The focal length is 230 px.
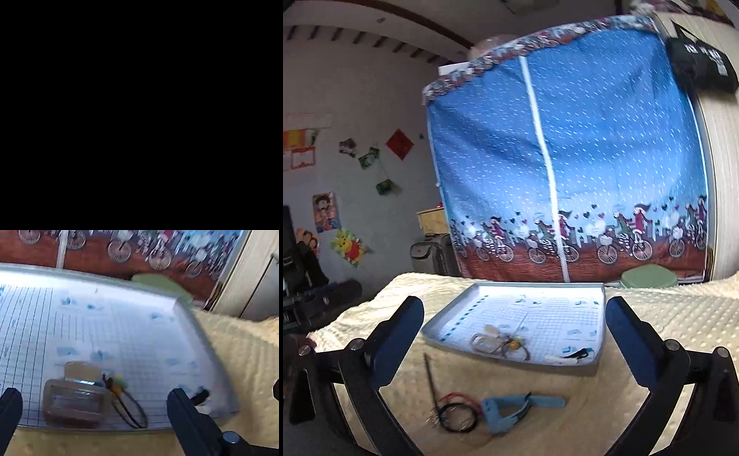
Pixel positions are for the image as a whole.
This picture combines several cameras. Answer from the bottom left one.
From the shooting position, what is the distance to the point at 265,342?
1.582ft

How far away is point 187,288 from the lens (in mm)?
1077

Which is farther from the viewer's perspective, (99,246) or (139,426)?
(99,246)

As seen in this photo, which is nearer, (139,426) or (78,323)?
(139,426)

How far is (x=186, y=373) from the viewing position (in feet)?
1.05

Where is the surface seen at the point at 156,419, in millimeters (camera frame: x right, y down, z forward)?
(21, 85, 246)

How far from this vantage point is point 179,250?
35.70 inches

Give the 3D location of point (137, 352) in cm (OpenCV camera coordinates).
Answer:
(-0.3, 1.3, 30.9)

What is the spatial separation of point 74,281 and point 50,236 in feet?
1.88

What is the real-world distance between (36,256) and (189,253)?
0.66 meters

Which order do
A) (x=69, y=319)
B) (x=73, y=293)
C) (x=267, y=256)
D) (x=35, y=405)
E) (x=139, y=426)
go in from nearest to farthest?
(x=35, y=405), (x=139, y=426), (x=69, y=319), (x=73, y=293), (x=267, y=256)

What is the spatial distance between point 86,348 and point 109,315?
0.09 m

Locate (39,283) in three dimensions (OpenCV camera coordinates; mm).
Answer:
(-157, -95, 328)

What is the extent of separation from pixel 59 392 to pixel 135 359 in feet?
0.42

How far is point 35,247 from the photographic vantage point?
795 millimetres

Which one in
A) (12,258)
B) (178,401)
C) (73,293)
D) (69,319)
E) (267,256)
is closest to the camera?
(178,401)

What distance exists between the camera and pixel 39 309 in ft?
0.97

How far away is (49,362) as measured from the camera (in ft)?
0.80

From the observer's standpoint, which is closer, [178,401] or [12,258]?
[178,401]

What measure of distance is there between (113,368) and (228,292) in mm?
1123

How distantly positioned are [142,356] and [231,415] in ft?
0.46

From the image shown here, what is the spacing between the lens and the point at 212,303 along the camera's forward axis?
1247mm

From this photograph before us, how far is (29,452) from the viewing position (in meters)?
0.17
